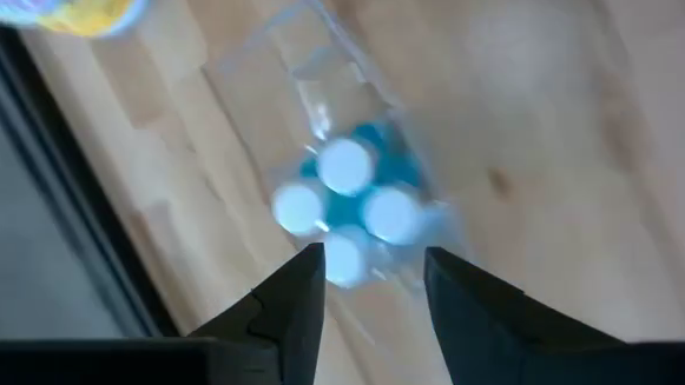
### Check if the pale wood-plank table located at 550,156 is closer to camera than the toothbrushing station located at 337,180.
No

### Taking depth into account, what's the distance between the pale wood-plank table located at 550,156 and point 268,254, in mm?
200 millimeters

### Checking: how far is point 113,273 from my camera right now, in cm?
30.7 centimeters

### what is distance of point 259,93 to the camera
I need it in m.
0.258 meters

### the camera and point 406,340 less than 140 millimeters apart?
No

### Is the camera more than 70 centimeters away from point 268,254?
No

